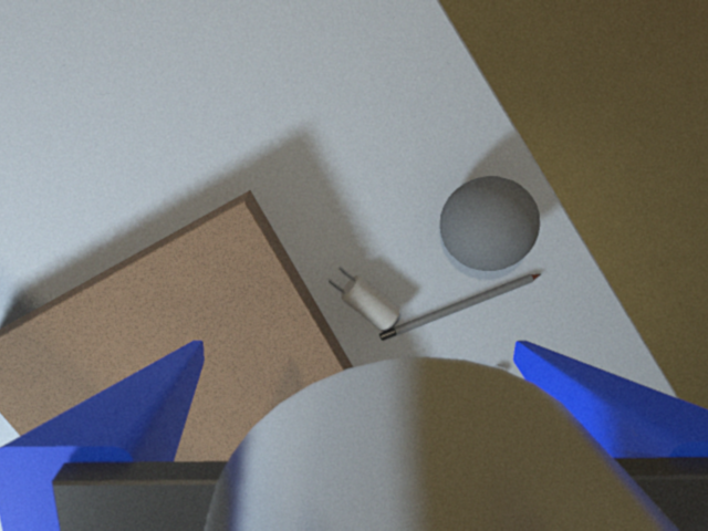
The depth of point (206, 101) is 33.7 centimetres.
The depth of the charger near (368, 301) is 37.1 centimetres.
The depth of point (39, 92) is 32.1 centimetres.
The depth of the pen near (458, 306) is 40.0 centimetres.
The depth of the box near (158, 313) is 32.5 centimetres.
